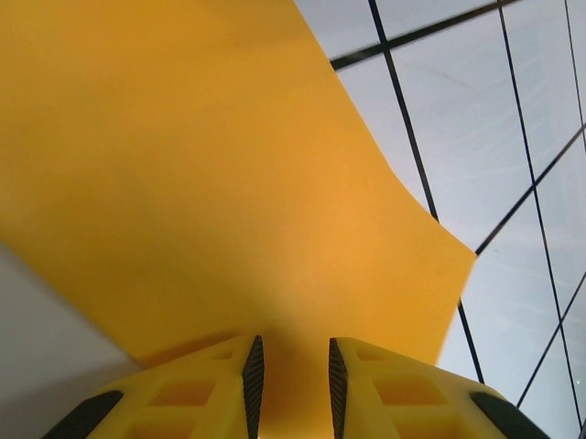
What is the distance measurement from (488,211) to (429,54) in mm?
81

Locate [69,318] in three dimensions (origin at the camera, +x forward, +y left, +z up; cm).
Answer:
(7.1, 4.4, -1.9)

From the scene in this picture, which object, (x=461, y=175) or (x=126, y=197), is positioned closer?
(x=126, y=197)

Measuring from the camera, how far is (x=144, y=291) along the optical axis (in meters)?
0.08

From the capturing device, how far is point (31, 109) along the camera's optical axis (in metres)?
0.07

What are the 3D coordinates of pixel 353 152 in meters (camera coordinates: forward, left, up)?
(0.118, -0.020, 0.023)

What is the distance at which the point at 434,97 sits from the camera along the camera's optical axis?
14.7 centimetres

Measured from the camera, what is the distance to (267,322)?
0.10 m

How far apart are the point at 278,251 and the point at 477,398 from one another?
57mm

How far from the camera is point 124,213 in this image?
0.08m

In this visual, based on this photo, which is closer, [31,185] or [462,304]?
[31,185]

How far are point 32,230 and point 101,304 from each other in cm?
1.9

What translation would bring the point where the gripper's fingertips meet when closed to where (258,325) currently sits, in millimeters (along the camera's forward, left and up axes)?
(4, 10, 6)

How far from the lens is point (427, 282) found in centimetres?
14.5

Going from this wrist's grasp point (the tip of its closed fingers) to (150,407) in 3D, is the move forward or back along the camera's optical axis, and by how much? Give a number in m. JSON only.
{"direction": "back", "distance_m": 0.034}

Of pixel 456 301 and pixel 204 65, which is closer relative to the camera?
pixel 204 65

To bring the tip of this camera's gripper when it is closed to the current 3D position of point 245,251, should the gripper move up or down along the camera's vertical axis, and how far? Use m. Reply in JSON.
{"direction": "up", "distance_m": 0.027}

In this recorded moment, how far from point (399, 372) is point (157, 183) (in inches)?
2.55

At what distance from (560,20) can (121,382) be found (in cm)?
30.7

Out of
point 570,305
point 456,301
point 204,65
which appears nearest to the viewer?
point 204,65

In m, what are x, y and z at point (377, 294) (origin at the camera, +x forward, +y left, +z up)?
(0.127, -0.030, -0.025)

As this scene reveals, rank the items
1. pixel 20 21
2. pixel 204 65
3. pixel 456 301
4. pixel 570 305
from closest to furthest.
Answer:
pixel 20 21
pixel 204 65
pixel 456 301
pixel 570 305

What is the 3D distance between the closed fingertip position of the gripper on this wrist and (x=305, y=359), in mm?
16

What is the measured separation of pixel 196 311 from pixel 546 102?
0.24m

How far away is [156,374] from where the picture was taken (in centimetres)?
7.0

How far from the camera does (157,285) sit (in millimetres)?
81

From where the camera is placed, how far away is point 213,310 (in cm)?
9.0
